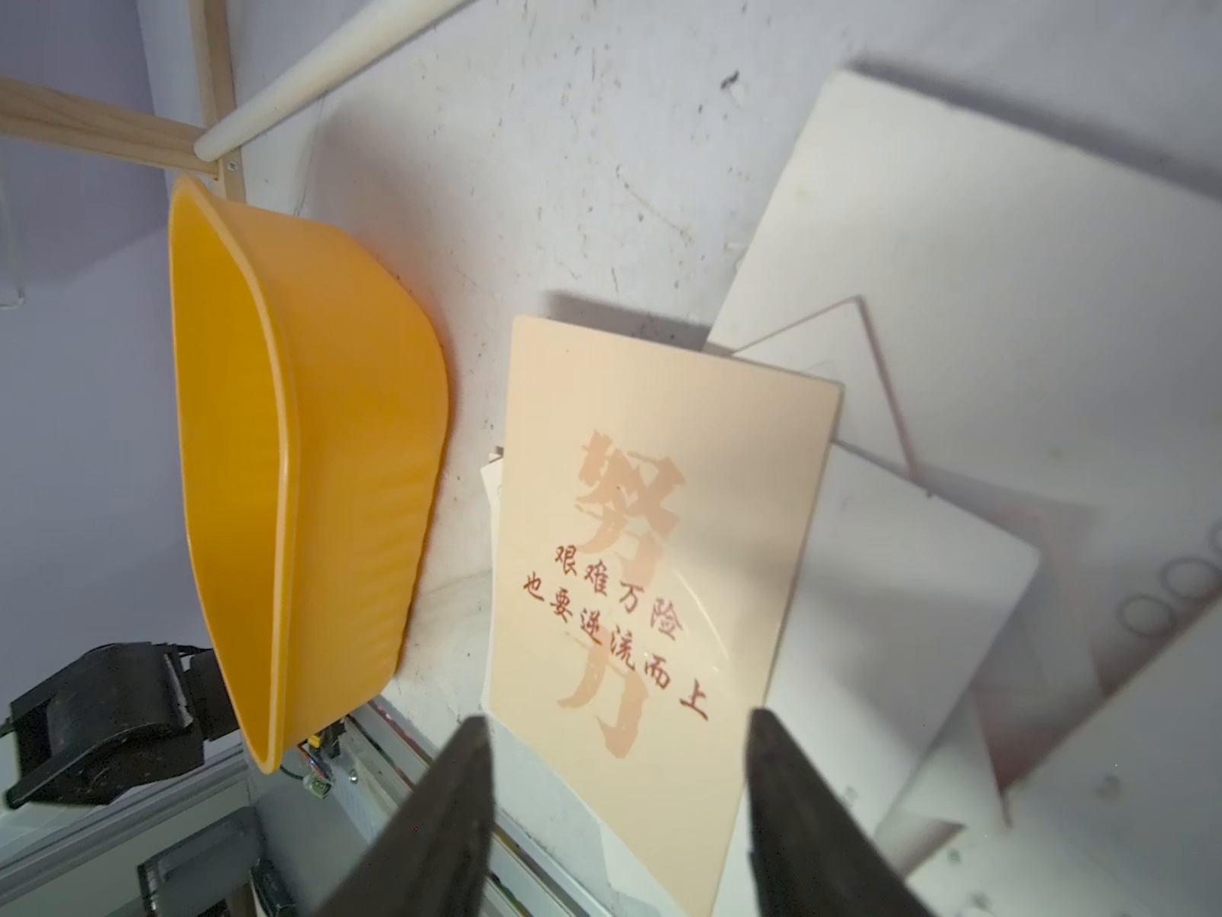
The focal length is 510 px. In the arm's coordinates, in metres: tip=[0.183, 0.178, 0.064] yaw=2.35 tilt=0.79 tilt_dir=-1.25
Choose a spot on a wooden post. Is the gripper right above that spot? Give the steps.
Wooden post: at (34, 116)
Where the gripper would land: (740, 645)
Offset right in the image ≈ -0.393 m
Offset up in the image ≈ 0.194 m
Image right, in the arm's axes = (cos(yaw), sin(yaw)) = (cos(2.35), sin(2.35)) = (-0.703, 0.711)
Image up, in the arm's axes = (-sin(yaw), cos(yaw)) = (-0.711, -0.703)
Move = offset right × image right + offset up × image up = -0.393 × (-0.703, 0.711) + 0.194 × (-0.711, -0.703) = (0.138, -0.416) m
New position = tip + move = (0.183, 0.178) + (0.138, -0.416) = (0.321, -0.238) m
Distance to move = √(0.138² + (-0.416)²) = 0.438 m
Lined up (within 0.02 m)? 0.438 ≥ 0.02, so no
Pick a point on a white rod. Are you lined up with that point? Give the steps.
White rod: at (329, 68)
Where the gripper would land: (740, 645)
Offset right in the image ≈ -0.185 m
Offset up in the image ≈ 0.178 m
Image right, in the arm's axes = (cos(yaw), sin(yaw)) = (cos(2.35), sin(2.35)) = (-0.703, 0.711)
Image up, in the arm's axes = (-sin(yaw), cos(yaw)) = (-0.711, -0.703)
Move = offset right × image right + offset up × image up = -0.185 × (-0.703, 0.711) + 0.178 × (-0.711, -0.703) = (0.003, -0.257) m
New position = tip + move = (0.183, 0.178) + (0.003, -0.257) = (0.186, -0.079) m
Distance to move = √(0.003² + (-0.257)²) = 0.257 m
Lined up (within 0.02 m)? 0.257 ≥ 0.02, so no
